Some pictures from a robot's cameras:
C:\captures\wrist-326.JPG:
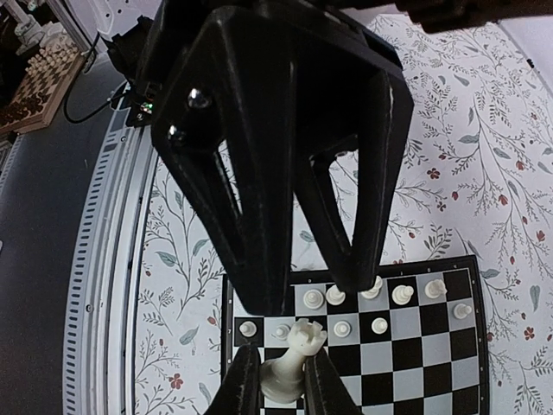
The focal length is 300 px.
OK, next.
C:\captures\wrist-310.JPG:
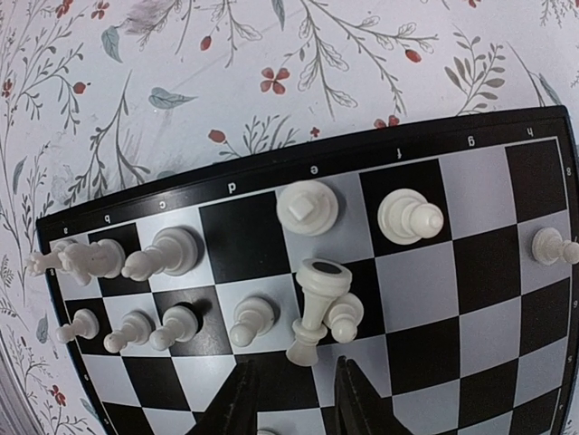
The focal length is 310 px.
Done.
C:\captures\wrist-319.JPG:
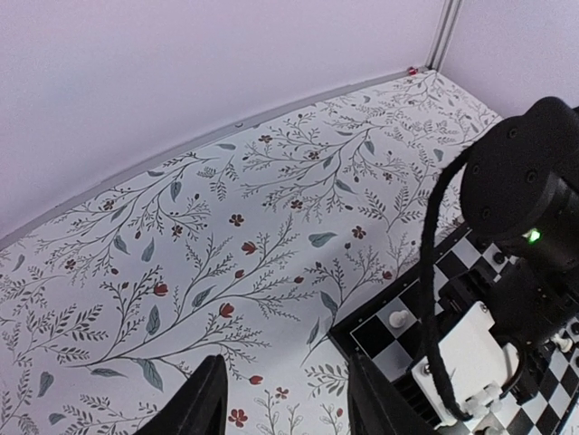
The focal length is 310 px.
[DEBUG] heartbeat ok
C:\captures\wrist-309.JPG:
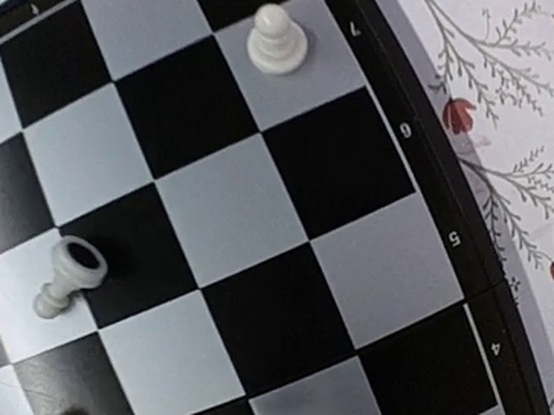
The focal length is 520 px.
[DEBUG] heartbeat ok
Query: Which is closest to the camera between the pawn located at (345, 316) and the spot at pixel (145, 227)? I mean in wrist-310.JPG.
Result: pawn located at (345, 316)
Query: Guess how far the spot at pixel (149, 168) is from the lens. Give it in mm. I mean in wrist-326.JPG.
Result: 406
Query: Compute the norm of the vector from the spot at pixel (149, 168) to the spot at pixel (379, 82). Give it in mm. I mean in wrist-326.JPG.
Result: 386
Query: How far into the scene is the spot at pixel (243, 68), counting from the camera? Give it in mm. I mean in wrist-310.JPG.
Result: 130
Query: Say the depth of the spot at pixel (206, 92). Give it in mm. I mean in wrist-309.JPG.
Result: 138
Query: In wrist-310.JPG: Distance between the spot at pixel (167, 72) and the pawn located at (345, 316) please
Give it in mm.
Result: 136
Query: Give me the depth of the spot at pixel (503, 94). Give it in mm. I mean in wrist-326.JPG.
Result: 372
